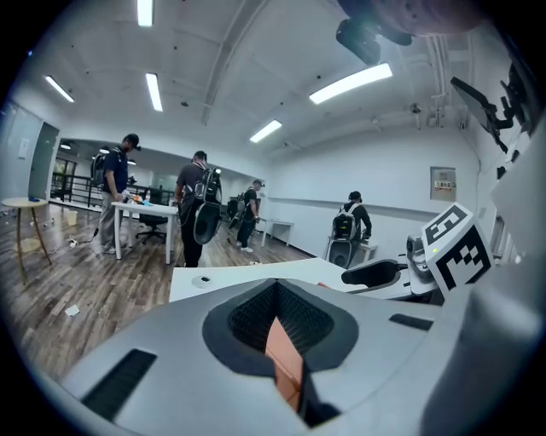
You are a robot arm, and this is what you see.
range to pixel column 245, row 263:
2.1 meters
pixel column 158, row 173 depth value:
3.1 meters
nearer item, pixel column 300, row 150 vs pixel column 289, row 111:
pixel column 289, row 111
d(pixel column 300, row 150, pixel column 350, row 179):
1.9 meters
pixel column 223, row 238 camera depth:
3.2 meters
